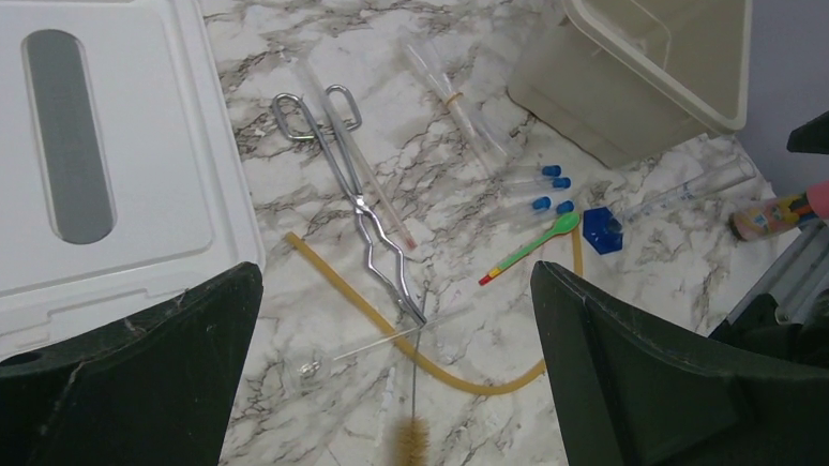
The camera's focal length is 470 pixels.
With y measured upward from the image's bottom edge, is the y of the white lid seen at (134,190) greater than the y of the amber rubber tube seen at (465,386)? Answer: Yes
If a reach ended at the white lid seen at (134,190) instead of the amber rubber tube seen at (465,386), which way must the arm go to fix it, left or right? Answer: Right
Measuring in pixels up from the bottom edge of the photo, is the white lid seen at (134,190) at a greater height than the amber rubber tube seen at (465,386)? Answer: Yes
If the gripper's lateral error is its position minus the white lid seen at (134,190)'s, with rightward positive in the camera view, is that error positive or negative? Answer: Positive
